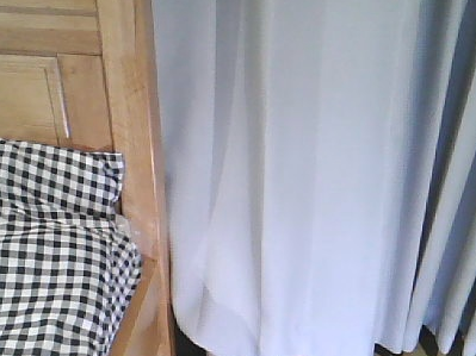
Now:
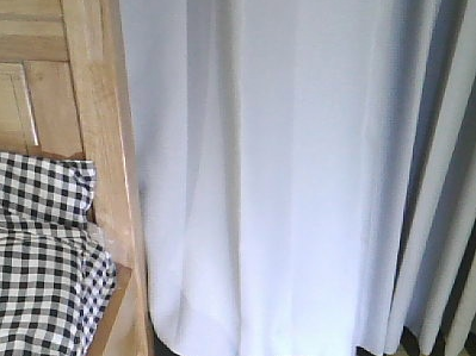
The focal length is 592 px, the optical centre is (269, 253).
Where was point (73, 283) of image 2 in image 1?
[102, 272]
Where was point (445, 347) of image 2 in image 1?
[463, 346]
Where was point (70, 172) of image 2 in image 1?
[100, 164]
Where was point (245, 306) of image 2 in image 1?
[266, 300]
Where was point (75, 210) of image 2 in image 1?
[104, 201]
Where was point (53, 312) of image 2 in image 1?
[83, 299]
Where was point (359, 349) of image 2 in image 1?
[377, 346]
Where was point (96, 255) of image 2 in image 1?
[122, 245]
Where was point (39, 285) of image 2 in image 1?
[70, 272]
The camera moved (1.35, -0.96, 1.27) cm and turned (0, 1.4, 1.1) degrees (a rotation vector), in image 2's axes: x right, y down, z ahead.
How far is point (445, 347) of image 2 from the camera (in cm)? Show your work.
In image 1: (463, 346)
Lens distortion: small
Without the rotation = (463, 346) rotated by (0, -1.4, -1.1) degrees = (449, 342)
Parallax in y = 342 - 347 = -5 px, too small to triangulate
Depth by eye ≈ 138.7 cm
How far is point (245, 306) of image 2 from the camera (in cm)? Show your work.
In image 1: (266, 300)
Lens distortion: small
Without the rotation = (266, 300) rotated by (0, -1.4, -1.1) degrees = (252, 300)
Parallax in x = 252 - 245 = 7 px, too small to triangulate
Depth by eye ≈ 109.1 cm
